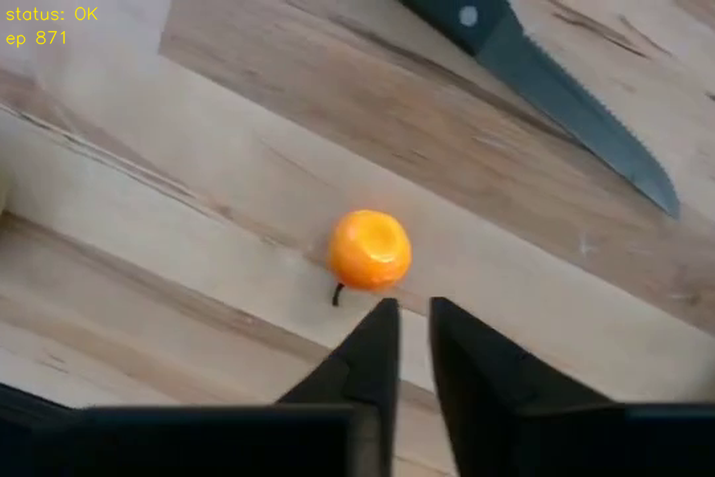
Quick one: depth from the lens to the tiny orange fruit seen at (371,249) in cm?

15.7 cm

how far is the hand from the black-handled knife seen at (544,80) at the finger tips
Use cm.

9.9 cm

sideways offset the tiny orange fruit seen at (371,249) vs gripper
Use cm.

left: 1.4 cm

